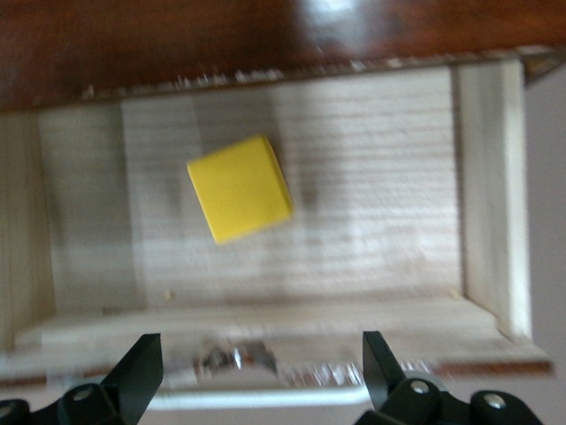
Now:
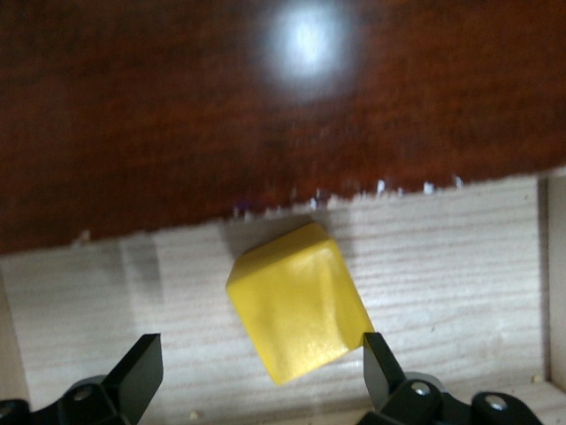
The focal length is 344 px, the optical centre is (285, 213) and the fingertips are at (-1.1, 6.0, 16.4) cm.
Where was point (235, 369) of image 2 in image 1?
[202, 261]
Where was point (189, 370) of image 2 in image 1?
[167, 258]
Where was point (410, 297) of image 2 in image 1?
[344, 212]
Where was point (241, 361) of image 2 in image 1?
[207, 255]
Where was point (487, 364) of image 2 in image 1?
[411, 278]
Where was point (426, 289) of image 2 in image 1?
[358, 206]
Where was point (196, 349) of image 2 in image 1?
[173, 241]
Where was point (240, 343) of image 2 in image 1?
[207, 239]
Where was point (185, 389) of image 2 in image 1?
[163, 274]
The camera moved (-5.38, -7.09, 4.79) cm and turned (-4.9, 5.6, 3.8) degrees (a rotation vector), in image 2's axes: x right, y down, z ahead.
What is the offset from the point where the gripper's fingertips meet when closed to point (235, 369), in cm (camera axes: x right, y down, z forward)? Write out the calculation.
In image 1: (202, 261)
Lens distortion: small
Without the rotation = (202, 261) rotated by (4.9, -5.6, -3.8) degrees = (169, 239)
Shift in y = 239 − 369 = -130 px
Pixels from centre = 239 − 213 = 26 px
Depth = (focal length × move down − pixels from centre × move ahead) ÷ shift = (344 × (-7.09) − 26 × 4.79) ÷ (-130) = (-2438.96 − 124.54) ÷ (-130) = -2563.5 ÷ (-130) = 19.7 cm
Right of the camera = (x − centre x) × depth ÷ focal length = (235 − 285) × 19.7 ÷ 344 = -2.9 cm
Down from the camera = (y − centre y) × depth ÷ focal length = (369 − 213) × 19.7 ÷ 344 = 8.9 cm
From the fingertips = (right, down, depth) − fingertips = (-2.9, 8.9, 19.7) − (-1.1, 6.0, 16.4) = (-1.8, 2.9, 3.3) cm
Between the fingers? no
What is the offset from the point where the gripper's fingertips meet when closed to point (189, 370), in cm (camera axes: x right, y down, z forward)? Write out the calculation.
In image 1: (167, 258)
Lens distortion: small
Without the rotation = (167, 258) rotated by (4.9, -5.6, -3.8) degrees = (132, 239)
Shift in y = 239 − 370 = -131 px
Pixels from centre = 239 − 213 = 26 px
Depth = (focal length × move down − pixels from centre × move ahead) ÷ shift = (344 × (-7.09) − 26 × 4.79) ÷ (-131) = (-2438.96 − 124.54) ÷ (-131) = -2563.5 ÷ (-131) = 19.6 cm
Right of the camera = (x − centre x) × depth ÷ focal length = (189 − 285) × 19.6 ÷ 344 = -5.5 cm
Down from the camera = (y − centre y) × depth ÷ focal length = (370 − 213) × 19.6 ÷ 344 = 8.9 cm
From the fingertips = (right, down, depth) − fingertips = (-5.5, 8.9, 19.6) − (-1.1, 6.0, 16.4) = (-4.4, 2.9, 3.2) cm
Between the fingers? no
